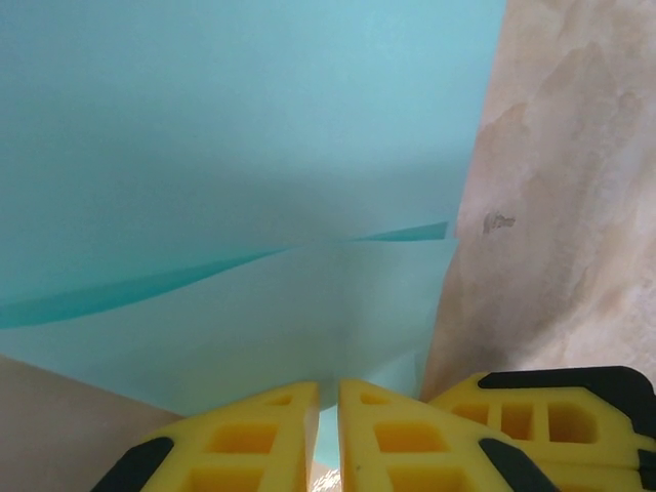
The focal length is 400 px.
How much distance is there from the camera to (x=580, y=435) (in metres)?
0.089

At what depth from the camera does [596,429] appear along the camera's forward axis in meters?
0.082

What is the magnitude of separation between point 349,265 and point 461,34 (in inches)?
2.10

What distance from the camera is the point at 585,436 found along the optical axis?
3.43 inches

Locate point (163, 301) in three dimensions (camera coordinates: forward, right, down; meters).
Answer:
(0.066, -0.026, 0.009)

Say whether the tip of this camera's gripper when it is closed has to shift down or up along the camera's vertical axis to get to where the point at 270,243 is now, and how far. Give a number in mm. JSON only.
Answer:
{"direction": "up", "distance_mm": 35}

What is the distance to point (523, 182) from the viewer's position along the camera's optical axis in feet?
0.372

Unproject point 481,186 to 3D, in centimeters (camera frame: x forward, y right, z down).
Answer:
(10.3, 4.1, -1.6)

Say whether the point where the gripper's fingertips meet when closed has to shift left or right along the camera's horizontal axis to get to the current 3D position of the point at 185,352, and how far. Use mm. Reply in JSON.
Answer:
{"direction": "left", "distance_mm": 25}

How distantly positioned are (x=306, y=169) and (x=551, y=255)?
0.106 m

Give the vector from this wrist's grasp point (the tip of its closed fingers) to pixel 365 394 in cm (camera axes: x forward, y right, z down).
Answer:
(-1.3, 0.8, -0.5)

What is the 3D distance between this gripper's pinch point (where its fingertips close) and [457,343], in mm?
51

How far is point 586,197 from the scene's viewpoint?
0.138 m

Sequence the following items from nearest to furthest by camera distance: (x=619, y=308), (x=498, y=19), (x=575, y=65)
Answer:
(x=498, y=19) → (x=575, y=65) → (x=619, y=308)

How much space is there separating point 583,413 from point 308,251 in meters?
0.071

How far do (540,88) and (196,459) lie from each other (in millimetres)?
114

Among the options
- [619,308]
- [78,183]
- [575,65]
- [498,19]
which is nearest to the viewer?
[78,183]

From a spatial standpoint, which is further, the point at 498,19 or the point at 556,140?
the point at 556,140

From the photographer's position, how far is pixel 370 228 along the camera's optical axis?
87 mm

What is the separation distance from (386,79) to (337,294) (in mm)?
44

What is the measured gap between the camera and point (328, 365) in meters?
0.093

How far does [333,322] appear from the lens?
0.292ft

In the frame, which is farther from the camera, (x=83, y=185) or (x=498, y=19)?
(x=498, y=19)

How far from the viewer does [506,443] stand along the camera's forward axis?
0.063m

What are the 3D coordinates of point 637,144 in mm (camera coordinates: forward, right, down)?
(146, 116, -39)

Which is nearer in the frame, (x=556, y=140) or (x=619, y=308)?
(x=556, y=140)
